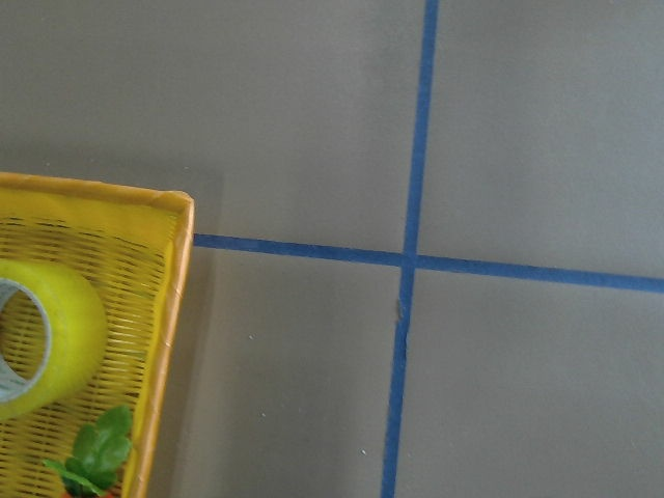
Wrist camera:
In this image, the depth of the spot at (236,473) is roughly 14in.
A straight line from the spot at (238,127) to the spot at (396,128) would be 5in long.
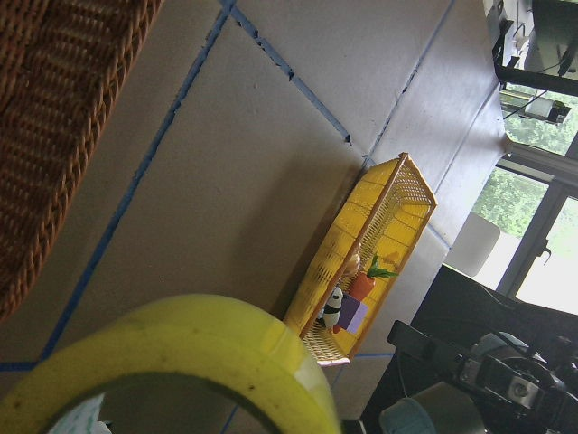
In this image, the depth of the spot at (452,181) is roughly 45in.
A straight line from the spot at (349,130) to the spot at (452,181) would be 23in long.
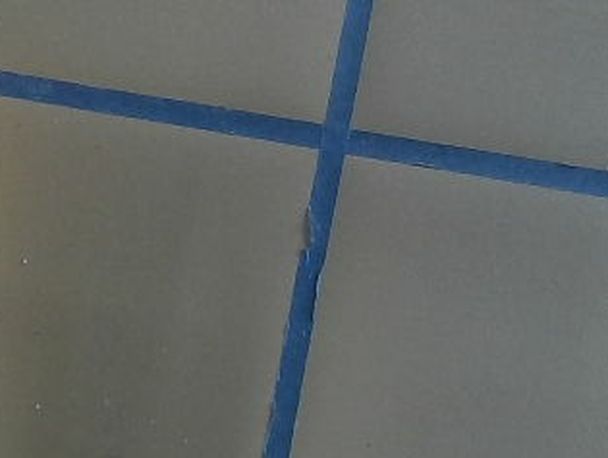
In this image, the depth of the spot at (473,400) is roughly 14in.
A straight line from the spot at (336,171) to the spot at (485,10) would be 3in long.
